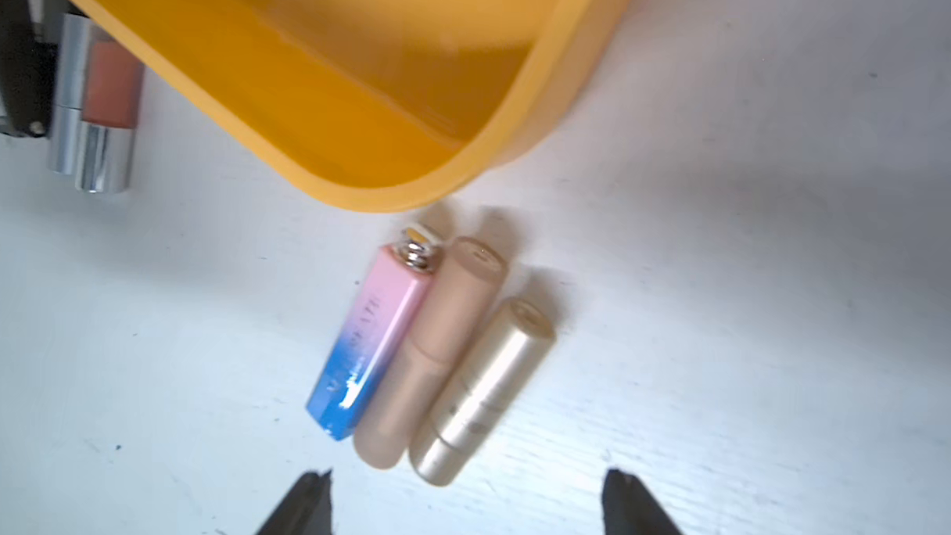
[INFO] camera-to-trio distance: 17.6cm
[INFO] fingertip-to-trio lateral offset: Left by 1.2cm
